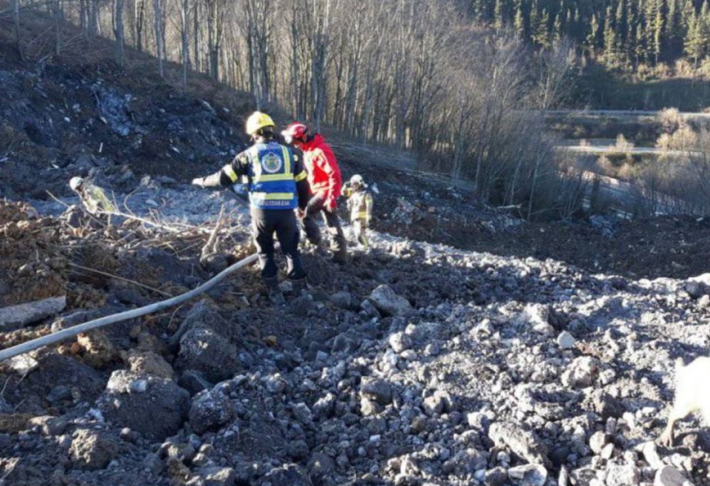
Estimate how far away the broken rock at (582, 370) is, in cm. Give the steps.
Edges: (561, 375), (597, 375)
Physical size ≈ 27.0 cm
Size in the image = 597 − 561 = 36 px
Focal length ≈ 670 px
Depth = focal length × physical size / size in the image = 670 × 27.0 / 36 = 502.5 cm
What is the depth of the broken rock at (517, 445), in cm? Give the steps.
Edges: (488, 428), (547, 459)
Physical size ≈ 41.1 cm
Size in the image = √((547 − 488)² + (459 − 428)²) = 67 px
Depth = focal length × physical size / size in the image = 670 × 41.1 / 67 = 411.0 cm
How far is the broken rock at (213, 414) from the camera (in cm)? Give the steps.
Edges: (188, 412), (233, 412)
Physical size ≈ 28.8 cm
Size in the image = 233 − 188 = 45 px
Depth = focal length × physical size / size in the image = 670 × 28.8 / 45 = 428.8 cm
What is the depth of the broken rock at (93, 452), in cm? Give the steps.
Edges: (68, 449), (118, 449)
Physical size ≈ 27.9 cm
Size in the image = 118 − 68 = 50 px
Depth = focal length × physical size / size in the image = 670 × 27.9 / 50 = 373.9 cm
